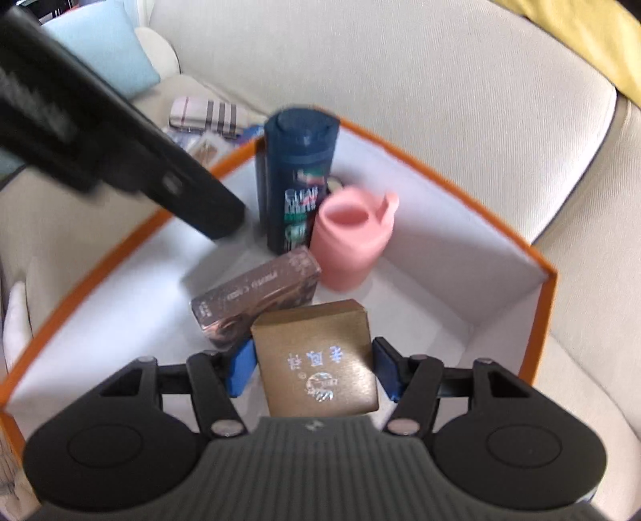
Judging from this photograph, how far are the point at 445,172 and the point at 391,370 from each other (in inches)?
11.27

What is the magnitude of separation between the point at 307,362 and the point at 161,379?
6.0 cm

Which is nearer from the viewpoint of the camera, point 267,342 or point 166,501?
point 166,501

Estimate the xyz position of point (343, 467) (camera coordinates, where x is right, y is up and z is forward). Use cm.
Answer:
(0.5, -3.4, 4.6)

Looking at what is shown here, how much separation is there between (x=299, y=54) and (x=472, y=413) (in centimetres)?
44.4

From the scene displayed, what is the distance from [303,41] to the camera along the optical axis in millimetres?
320

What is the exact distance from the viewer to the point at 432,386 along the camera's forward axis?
0.076m

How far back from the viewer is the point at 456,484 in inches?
1.57

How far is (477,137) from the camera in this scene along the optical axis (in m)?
0.271

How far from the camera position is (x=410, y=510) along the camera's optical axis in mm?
37

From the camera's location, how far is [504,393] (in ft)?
0.240

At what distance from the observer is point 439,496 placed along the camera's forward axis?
0.038 m

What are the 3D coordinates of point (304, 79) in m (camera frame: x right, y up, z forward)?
(-0.018, 0.276, 0.356)

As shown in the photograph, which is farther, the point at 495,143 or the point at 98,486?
the point at 495,143

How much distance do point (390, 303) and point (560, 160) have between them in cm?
24.2

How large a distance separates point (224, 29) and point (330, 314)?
543 mm

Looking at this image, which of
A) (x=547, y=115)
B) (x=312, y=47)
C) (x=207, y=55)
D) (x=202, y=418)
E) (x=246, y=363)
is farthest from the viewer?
(x=207, y=55)

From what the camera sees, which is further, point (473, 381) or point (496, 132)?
point (496, 132)

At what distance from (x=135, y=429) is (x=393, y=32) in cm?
39.5

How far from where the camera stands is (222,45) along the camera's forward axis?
403 mm

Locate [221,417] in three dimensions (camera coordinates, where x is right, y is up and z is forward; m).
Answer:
(-0.022, -0.032, 0.063)

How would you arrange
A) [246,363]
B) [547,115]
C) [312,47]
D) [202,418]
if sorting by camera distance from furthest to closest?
1. [312,47]
2. [547,115]
3. [246,363]
4. [202,418]

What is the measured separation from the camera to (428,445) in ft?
0.173
